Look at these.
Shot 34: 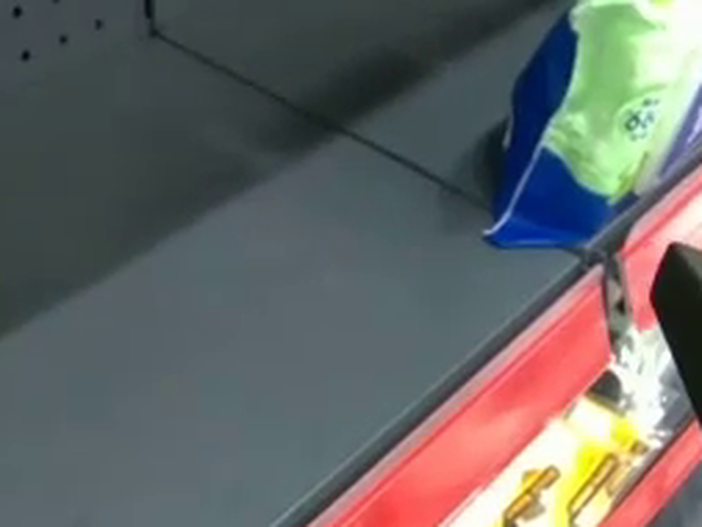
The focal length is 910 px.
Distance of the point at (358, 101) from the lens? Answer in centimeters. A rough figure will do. 49
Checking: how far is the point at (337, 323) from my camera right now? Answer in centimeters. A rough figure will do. 36
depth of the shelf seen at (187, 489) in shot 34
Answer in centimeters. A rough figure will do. 30
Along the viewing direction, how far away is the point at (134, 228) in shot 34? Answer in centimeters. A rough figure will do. 41
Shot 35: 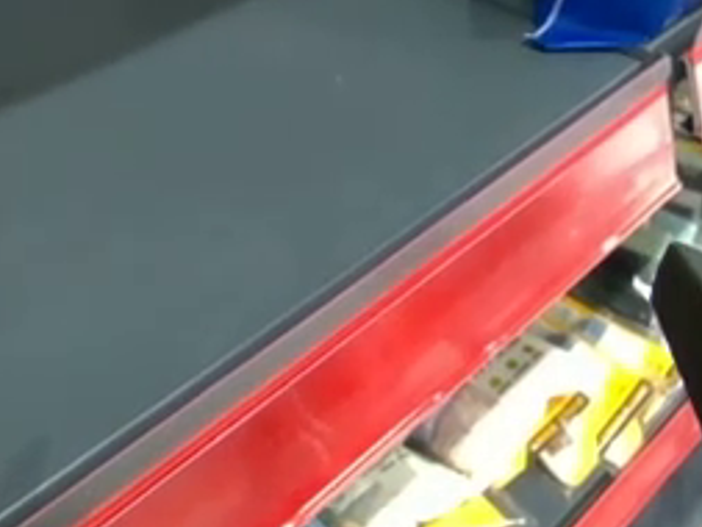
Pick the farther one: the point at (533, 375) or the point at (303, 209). point at (533, 375)
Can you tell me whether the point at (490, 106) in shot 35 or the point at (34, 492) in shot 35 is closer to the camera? point at (34, 492) in shot 35
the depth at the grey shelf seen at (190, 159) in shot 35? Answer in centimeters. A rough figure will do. 28
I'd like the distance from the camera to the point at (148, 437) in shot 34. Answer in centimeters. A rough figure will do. 32
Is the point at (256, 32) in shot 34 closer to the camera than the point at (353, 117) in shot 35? no
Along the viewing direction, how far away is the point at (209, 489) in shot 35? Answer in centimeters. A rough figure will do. 21
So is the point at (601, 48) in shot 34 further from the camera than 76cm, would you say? no
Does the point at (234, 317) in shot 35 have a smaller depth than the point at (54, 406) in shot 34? yes
